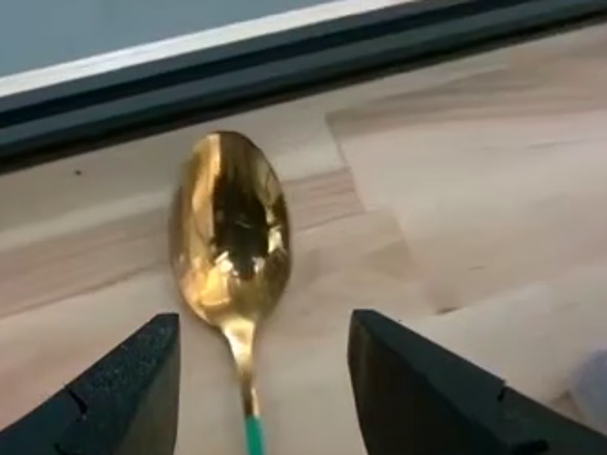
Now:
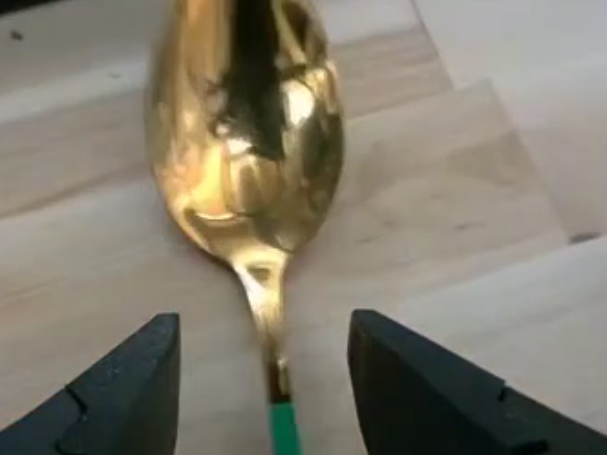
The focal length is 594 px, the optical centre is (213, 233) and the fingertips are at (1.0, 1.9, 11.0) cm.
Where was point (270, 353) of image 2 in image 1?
[246, 384]
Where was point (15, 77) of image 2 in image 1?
[78, 201]
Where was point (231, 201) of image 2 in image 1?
[222, 291]
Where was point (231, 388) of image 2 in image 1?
[221, 409]
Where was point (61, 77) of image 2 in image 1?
[108, 202]
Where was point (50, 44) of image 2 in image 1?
[100, 179]
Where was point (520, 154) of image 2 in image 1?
[406, 255]
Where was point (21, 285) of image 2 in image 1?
[86, 342]
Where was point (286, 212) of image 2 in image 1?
[254, 299]
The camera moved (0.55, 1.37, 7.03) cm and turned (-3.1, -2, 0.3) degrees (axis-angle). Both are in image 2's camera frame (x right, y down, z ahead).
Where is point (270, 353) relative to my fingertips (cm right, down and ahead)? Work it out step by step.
Same point in image 1: (246, 384)
Lens distortion: small
Corrected for the turn = (246, 384) rotated by (3.1, 2, -0.3) degrees = (267, 350)
Shift in x = 267 − 270 = -3 px, too small to triangulate
Depth ≈ 11.3 cm
Right of the camera = (x − centre x) × depth / focal length = (270 − 213) × 11.3 / 594 = 1.1 cm
Down from the camera = (y − centre y) × depth / focal length = (353 − 233) × 11.3 / 594 = 2.3 cm
Offset = (right, down, depth) − fingertips = (1.1, 2.3, 11.3) − (1.0, 1.9, 11.0) = (0.1, 0.4, 0.3) cm
Between the fingers? yes
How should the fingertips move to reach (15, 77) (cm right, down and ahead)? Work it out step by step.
Same point in image 1: (78, 201)
Lens distortion: small
Corrected for the turn = (78, 201) rotated by (3.1, 2, -0.3) degrees = (99, 170)
Shift in y = 170 − 77 = 93 px
Pixels from centre = 170 − 233 = -63 px
Depth = (focal length × move down − pixels from centre × move ahead) / shift = (594 × 1.37 − (-63) × 7.03) / 93 = (813.78 − (-442.89)) / 93 = 1256.67 / 93 = 13.5 cm
Right of the camera = (x − centre x) × depth / focal length = (15 − 213) × 13.5 / 594 = -4.5 cm
Down from the camera = (y − centre y) × depth / focal length = (77 − 233) × 13.5 / 594 = -3.5 cm
Offset = (right, down, depth) − fingertips = (-4.5, -3.5, 13.5) − (1.0, 1.9, 11.0) = (-5.5, -5.4, 2.5) cm
Between the fingers? no
